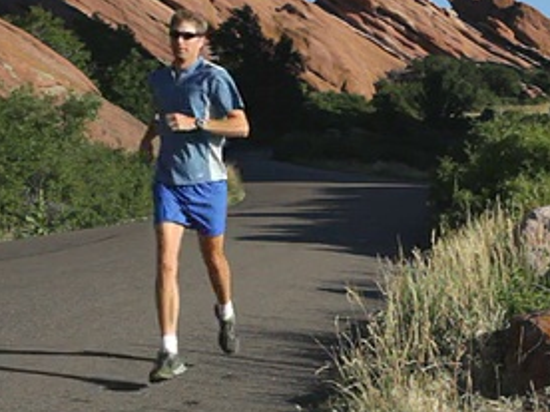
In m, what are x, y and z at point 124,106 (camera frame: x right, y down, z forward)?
(-6.35, -4.24, 52.14)

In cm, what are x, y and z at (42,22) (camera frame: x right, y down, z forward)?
(-910, -724, 4864)

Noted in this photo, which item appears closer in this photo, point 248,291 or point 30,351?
point 30,351

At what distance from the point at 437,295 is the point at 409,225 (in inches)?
543

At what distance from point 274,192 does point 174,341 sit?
26.7 m

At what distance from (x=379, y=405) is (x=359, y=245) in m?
13.0

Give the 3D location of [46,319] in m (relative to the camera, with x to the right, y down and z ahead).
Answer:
(-1.86, 0.93, 10.18)

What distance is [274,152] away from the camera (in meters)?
66.6

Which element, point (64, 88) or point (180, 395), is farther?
point (64, 88)

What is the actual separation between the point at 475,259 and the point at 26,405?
185 inches

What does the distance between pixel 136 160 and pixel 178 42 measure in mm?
17748

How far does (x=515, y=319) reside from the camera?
21.9 ft

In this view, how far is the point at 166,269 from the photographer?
7626 mm

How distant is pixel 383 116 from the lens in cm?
7918

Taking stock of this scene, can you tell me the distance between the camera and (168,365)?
298 inches

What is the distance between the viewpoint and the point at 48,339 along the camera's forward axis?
9.21 meters

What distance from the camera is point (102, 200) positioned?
72.3 feet

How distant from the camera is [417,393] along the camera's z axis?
580cm

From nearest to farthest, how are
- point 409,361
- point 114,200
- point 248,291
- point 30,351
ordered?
point 409,361 → point 30,351 → point 248,291 → point 114,200

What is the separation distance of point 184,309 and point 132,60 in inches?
1785

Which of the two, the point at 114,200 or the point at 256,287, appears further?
the point at 114,200

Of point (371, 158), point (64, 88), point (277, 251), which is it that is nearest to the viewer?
point (277, 251)

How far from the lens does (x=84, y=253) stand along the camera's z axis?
15.7 m
